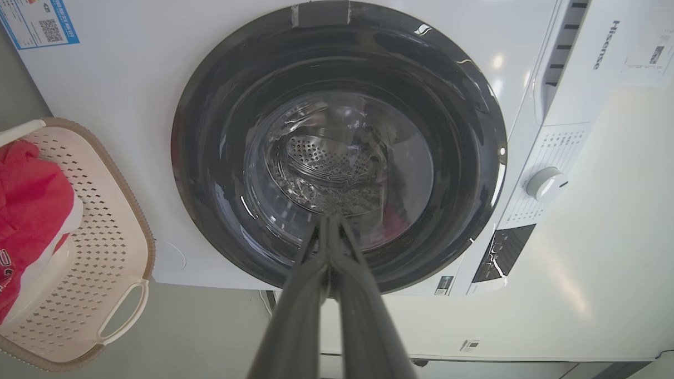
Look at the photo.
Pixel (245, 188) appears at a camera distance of 43 centimetres.
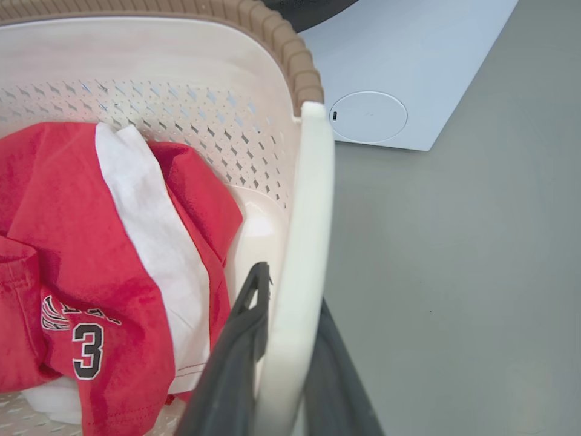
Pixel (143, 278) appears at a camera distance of 17 centimetres.
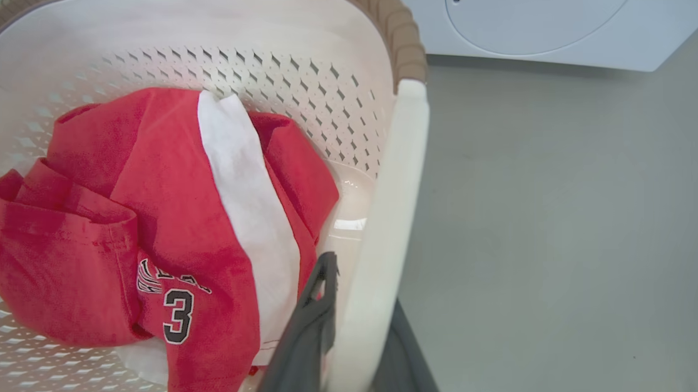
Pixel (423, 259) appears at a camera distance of 22 centimetres.
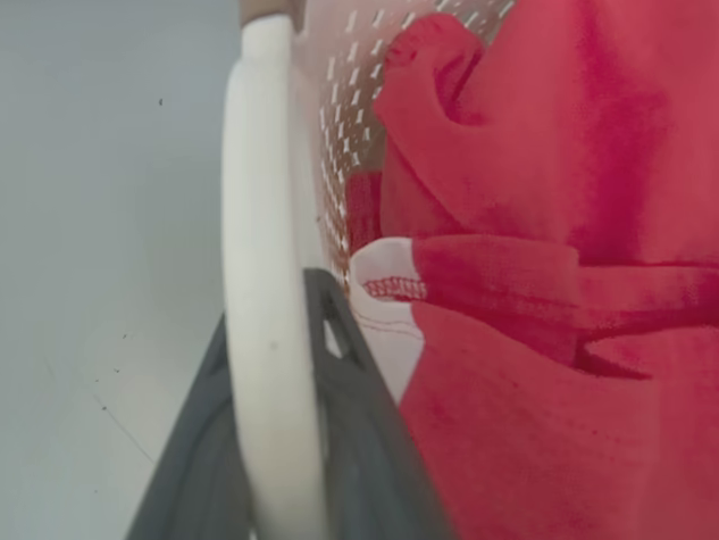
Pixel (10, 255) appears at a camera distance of 22 centimetres.
